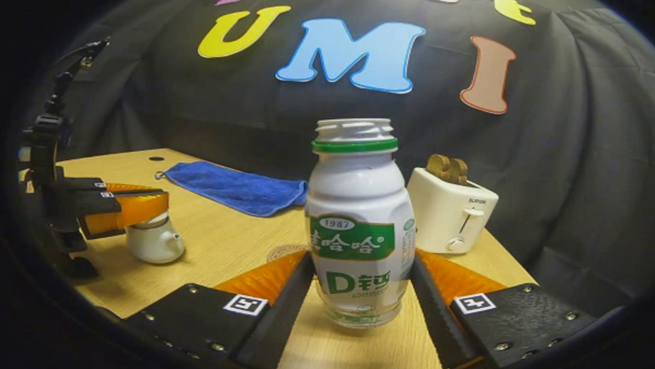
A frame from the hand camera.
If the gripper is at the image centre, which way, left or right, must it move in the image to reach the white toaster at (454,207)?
right
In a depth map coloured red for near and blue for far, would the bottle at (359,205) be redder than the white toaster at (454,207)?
yes
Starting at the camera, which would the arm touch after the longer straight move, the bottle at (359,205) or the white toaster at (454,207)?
the white toaster
